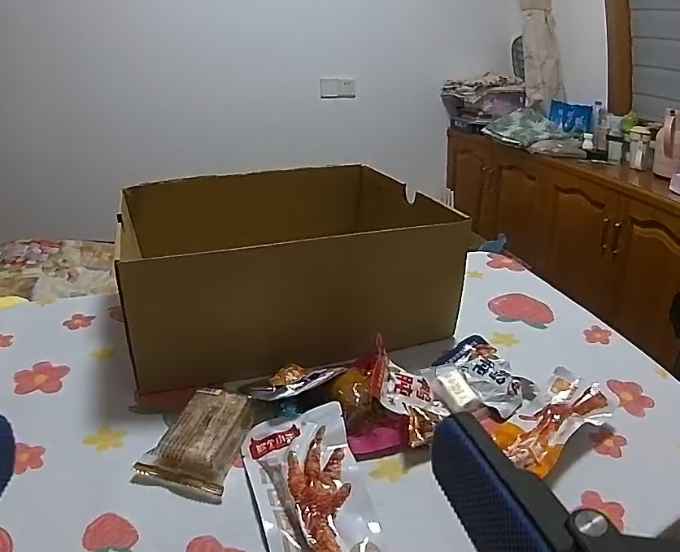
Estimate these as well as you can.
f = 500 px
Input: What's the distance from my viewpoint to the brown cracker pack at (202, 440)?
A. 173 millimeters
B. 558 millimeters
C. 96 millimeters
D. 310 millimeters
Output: D.
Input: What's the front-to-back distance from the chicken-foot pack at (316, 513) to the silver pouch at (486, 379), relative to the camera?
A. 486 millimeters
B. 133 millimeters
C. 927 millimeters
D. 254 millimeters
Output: B.
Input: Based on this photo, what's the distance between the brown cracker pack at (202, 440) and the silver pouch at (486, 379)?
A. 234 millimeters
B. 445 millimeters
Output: A.
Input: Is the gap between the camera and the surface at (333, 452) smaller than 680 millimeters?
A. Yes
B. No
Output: A.
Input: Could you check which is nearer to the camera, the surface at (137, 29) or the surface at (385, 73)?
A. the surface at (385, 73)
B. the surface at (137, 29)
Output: B.
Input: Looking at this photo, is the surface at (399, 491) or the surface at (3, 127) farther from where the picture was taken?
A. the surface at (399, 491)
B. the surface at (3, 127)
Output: B.
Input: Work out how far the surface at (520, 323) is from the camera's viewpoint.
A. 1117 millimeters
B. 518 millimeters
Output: B.
